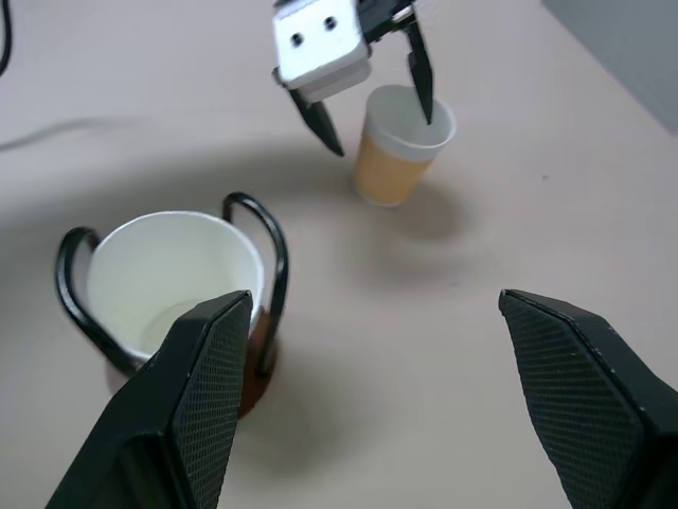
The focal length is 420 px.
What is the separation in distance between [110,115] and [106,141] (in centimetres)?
3.2

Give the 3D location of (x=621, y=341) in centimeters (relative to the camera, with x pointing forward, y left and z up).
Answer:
(7.2, -5.0, -1.5)

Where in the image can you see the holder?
[278,244]

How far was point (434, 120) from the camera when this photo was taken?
1.114ft

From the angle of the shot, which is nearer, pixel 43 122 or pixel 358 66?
pixel 358 66

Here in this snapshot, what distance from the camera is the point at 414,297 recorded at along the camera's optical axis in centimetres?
34.4

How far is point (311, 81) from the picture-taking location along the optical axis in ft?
0.720

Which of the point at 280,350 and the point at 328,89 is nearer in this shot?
the point at 328,89

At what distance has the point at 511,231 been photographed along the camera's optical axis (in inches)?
15.98

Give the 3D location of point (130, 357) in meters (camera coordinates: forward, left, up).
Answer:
(0.156, 0.076, -0.039)

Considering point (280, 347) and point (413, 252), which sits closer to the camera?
point (280, 347)

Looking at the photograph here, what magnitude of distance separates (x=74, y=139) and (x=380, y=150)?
0.257 metres

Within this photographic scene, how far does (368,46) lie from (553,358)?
19.8 centimetres

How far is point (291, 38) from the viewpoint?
0.222 meters

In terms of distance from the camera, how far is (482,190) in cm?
42.5

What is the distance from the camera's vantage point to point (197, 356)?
0.069 m

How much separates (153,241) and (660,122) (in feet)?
2.247

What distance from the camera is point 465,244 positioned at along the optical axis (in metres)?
0.387
